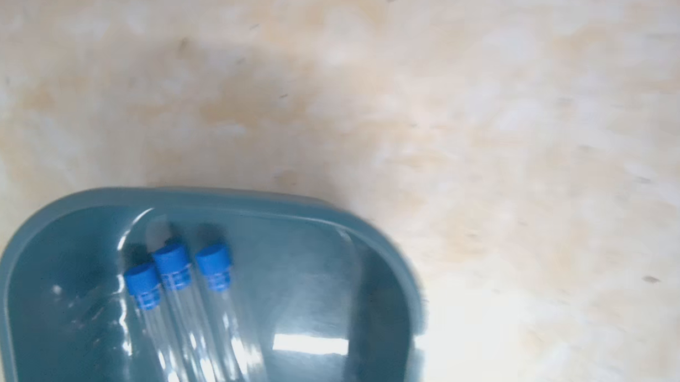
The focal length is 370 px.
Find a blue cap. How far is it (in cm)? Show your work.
Location: (142, 277)
Edge pixels: (136, 266), (152, 307)
Size in the image = √((152 − 136)² + (307 − 266)²) = 44 px
True size ≈ 2.3 cm
Depth = focal length × true size ÷ size in the image = 370 × 2.3 ÷ 44 = 19.3 cm
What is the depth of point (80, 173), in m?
0.185
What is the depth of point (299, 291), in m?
0.201
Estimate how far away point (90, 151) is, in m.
0.182
